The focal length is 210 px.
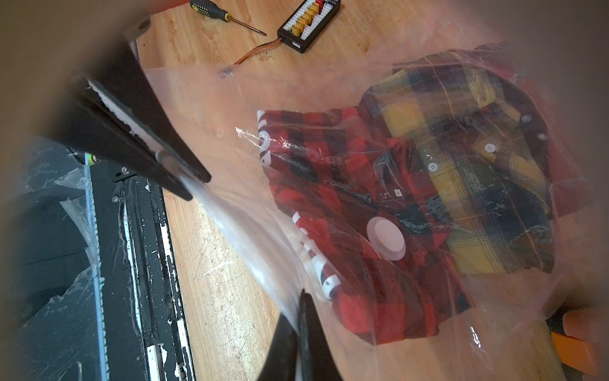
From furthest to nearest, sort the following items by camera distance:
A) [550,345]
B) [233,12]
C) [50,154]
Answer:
[233,12] > [50,154] > [550,345]

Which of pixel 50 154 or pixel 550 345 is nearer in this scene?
pixel 550 345

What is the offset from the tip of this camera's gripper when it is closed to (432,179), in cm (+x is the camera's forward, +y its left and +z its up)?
(21.1, -19.2, 6.0)

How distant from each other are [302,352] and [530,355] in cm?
41.3

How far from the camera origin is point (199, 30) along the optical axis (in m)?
0.490

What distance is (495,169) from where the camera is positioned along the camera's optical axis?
0.291m

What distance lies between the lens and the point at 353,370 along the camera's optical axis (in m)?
0.289

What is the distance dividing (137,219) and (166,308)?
15.2cm

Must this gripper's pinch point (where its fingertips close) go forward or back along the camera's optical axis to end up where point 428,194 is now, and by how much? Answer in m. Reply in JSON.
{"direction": "forward", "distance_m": 0.210}

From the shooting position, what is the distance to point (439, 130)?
12.67 inches

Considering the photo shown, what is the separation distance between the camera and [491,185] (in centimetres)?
28.8

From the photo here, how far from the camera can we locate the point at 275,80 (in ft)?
1.441

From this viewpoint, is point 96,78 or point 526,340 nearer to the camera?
point 96,78

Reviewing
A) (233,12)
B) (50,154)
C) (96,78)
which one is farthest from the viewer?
(233,12)

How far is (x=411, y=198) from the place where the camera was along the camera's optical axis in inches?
12.13

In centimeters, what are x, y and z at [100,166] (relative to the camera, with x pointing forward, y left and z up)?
(40.5, 37.8, 3.6)

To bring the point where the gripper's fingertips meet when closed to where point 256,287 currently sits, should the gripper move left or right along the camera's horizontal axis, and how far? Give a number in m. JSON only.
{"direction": "left", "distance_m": 0.066}

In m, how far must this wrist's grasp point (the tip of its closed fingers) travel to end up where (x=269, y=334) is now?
0.270

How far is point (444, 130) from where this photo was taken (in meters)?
0.320

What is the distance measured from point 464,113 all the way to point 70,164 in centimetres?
70.1

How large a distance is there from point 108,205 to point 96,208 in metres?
0.021

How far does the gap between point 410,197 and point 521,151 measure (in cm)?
15.6

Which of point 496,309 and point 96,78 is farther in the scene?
point 496,309

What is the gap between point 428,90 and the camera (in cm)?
35.1

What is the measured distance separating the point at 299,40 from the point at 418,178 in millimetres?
352

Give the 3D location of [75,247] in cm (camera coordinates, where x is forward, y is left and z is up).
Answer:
(36.5, 38.3, -9.7)

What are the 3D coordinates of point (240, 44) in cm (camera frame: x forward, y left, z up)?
(47.1, 12.9, 29.1)
